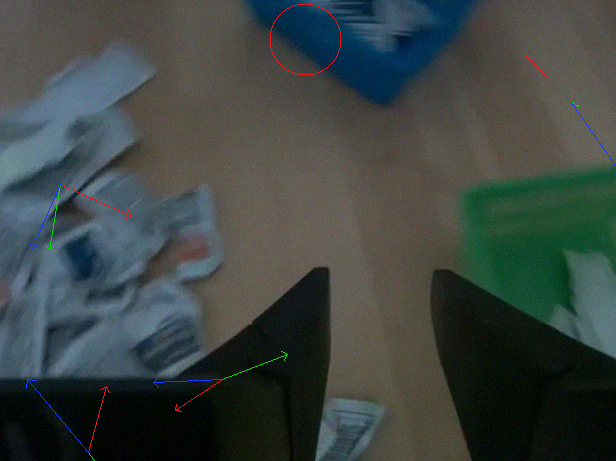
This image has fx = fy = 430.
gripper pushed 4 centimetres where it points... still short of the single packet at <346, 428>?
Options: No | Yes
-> Yes
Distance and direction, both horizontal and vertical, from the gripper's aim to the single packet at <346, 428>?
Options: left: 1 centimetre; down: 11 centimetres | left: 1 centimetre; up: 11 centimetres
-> left: 1 centimetre; down: 11 centimetres
